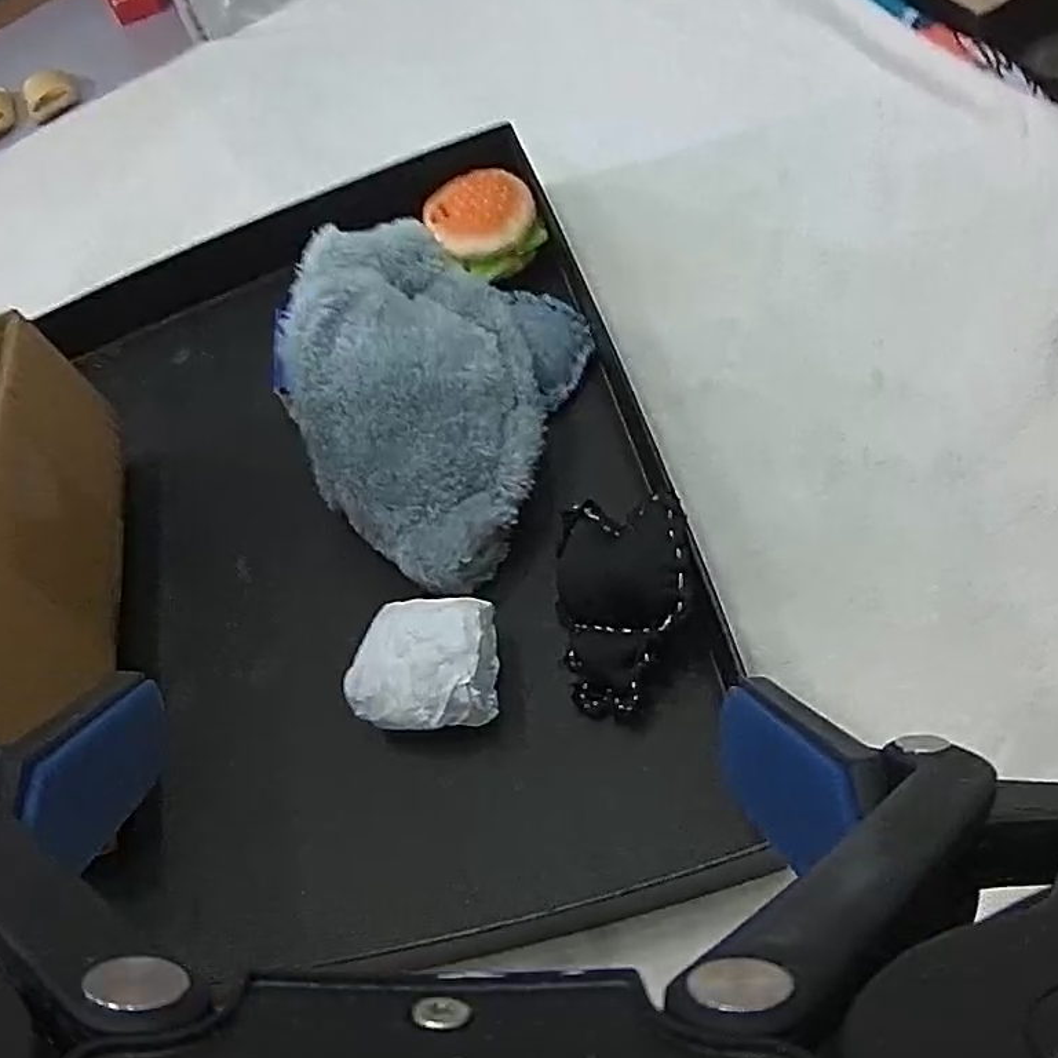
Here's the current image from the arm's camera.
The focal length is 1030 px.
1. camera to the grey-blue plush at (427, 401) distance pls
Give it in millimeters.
338
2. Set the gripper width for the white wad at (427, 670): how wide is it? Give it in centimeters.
4.8
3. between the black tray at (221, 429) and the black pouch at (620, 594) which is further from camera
black tray
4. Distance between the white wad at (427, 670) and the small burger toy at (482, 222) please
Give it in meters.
0.200
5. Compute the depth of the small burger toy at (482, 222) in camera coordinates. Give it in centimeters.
42.4
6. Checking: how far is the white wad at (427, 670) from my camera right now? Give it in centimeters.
30.7
